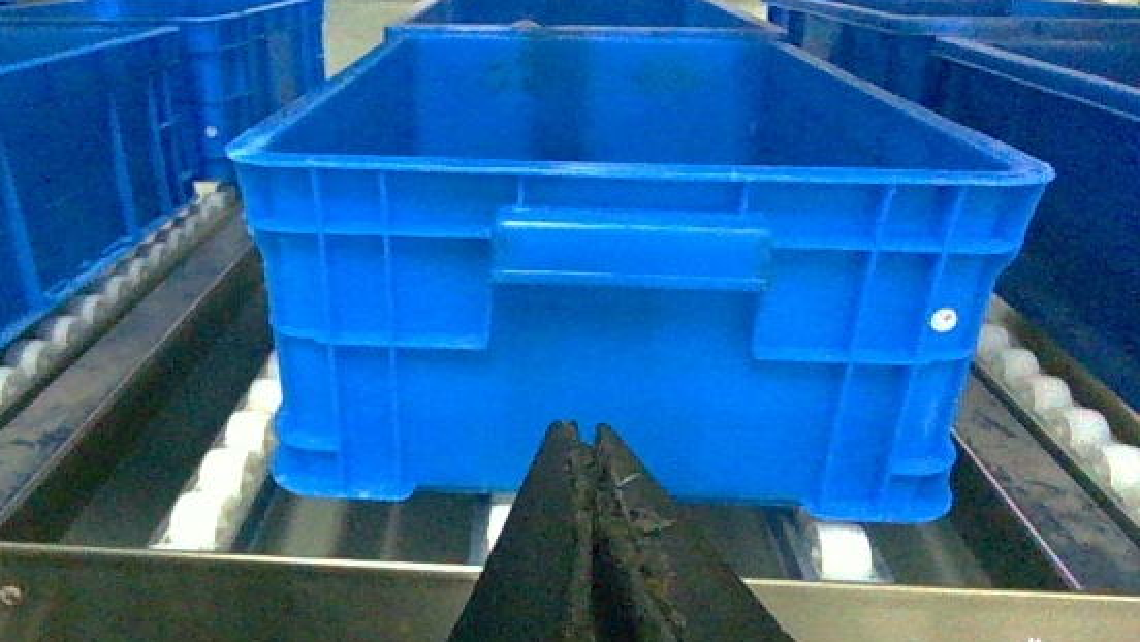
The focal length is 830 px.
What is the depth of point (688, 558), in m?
0.074
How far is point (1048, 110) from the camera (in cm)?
54.5
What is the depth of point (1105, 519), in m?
0.346
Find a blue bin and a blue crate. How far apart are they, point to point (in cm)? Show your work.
Blue bin: at (872, 36), depth ≈ 77.1 cm
Blue crate: at (707, 244), depth ≈ 30.0 cm
Difference in the image plane ≈ 35.3 cm
Depth difference = 77.1 - 30.0 = 47.1 cm
Total distance = √(difference in the image plane² + depth difference²) = √(35.3² + 47.1²) = 58.9 cm
